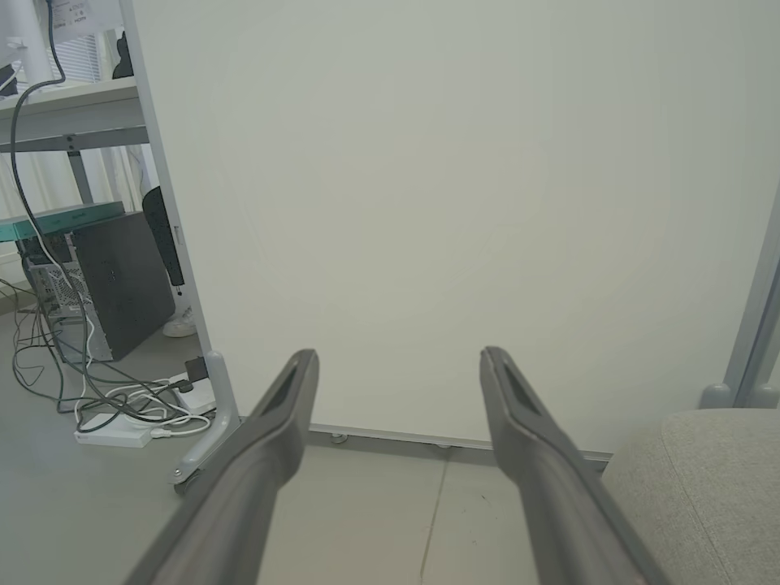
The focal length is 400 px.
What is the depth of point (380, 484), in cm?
73.8
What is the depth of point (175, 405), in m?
1.04
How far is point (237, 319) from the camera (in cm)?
77.2
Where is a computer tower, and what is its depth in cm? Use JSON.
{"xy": [106, 253], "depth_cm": 129.5}
